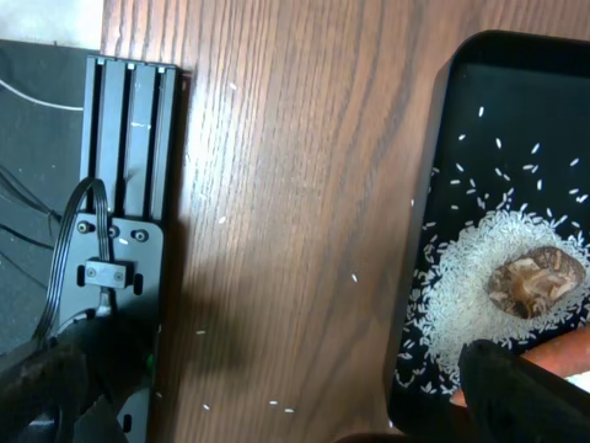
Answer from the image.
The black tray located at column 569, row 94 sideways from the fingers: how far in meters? 0.204 m right to line up with the black tray.
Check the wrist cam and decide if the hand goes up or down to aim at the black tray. That's a move up.
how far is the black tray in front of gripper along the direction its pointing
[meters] Close to 0.212 m.
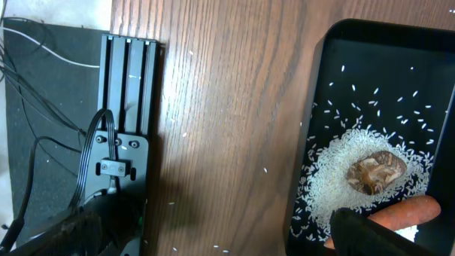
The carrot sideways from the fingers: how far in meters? 0.231 m right to line up with the carrot.
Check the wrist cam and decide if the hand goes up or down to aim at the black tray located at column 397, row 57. That's a move up.
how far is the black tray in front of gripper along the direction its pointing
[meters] Close to 0.213 m.
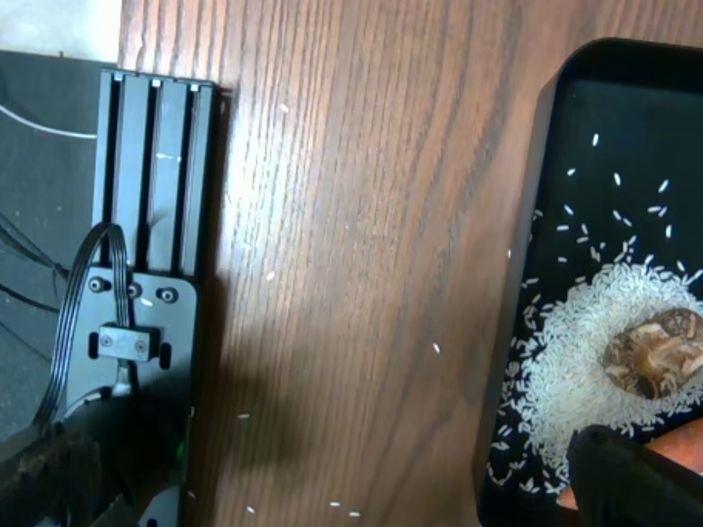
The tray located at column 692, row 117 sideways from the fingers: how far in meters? 0.195 m right to line up with the tray.
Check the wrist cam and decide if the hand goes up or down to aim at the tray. That's a move up.
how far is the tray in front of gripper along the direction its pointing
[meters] Close to 0.210 m.
